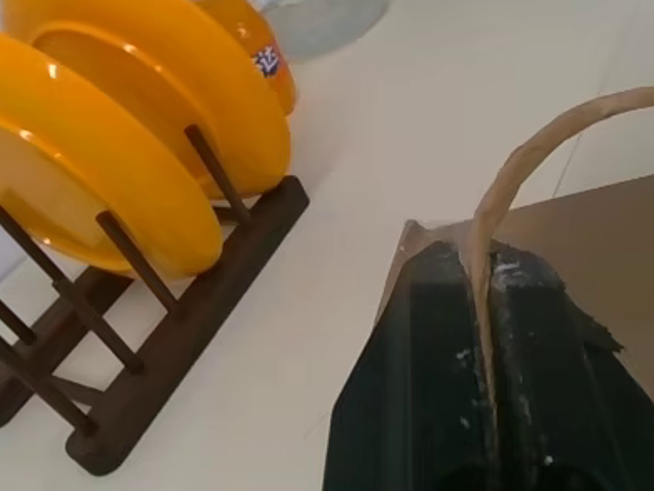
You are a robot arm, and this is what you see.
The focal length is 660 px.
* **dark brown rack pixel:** 169,339
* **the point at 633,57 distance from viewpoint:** 436 mm
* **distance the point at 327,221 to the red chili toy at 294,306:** Not found
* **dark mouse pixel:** Not visible
